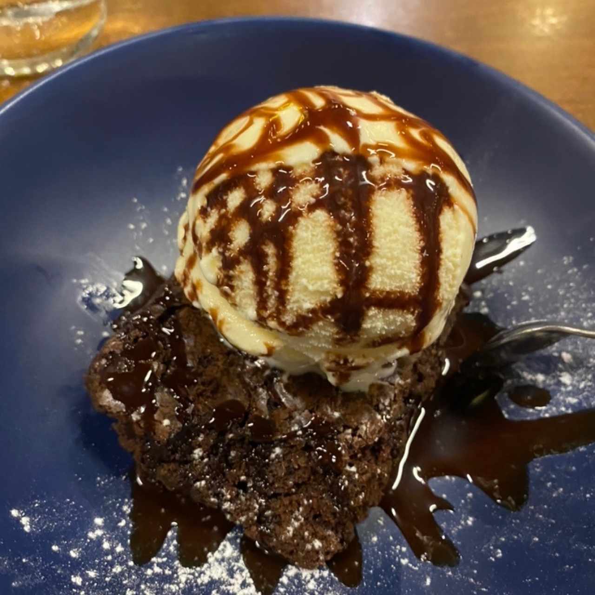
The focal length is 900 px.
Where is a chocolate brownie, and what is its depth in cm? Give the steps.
Position in the image: (253, 427)
Edges: (92, 362), (386, 478)
Apparent span = √((386 - 92)² + (478 - 362)²) = 316 px
Actual span ≈ 7.5 cm
Distance from the camera = focal length · actual span / apparent span = 900 · 7.5 / 316 = 21.4 cm
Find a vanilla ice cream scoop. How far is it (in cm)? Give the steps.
Position in the image: (327, 232)
Edges: (175, 272), (473, 196)
Apparent span = √((473 - 175)² + (272 - 196)²) = 308 px
Actual span ≈ 6.5 cm
Distance from the camera = focal length · actual span / apparent span = 900 · 6.5 / 308 = 19.0 cm
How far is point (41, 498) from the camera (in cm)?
21.0
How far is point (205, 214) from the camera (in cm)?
19.9
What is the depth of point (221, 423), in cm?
21.2
